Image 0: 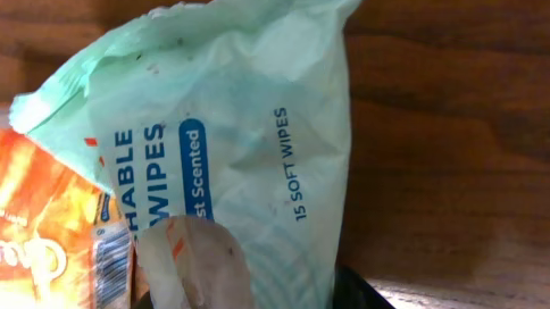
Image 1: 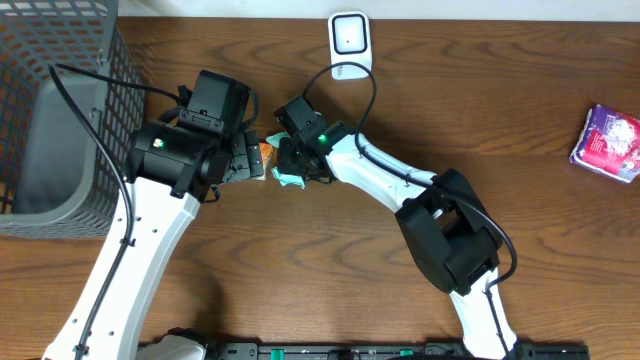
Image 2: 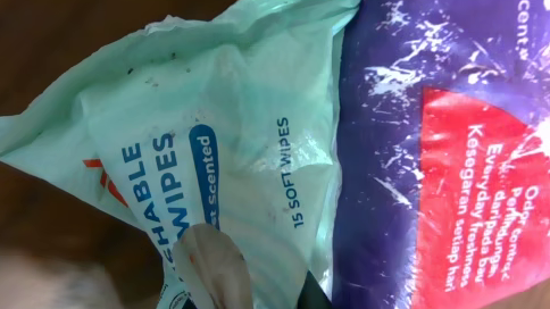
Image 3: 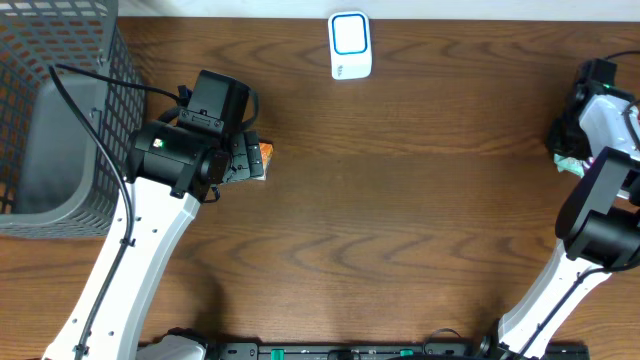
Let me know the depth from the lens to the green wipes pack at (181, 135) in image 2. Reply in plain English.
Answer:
I'd estimate 7.6 centimetres.
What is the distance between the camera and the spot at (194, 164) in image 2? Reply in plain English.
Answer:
I'd estimate 7.6 centimetres.
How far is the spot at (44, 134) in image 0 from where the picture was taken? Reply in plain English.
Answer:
Its depth is about 8.0 centimetres.
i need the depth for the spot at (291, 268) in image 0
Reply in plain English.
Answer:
Maybe 7.1 centimetres.
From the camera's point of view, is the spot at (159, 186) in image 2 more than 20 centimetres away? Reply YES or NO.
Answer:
NO
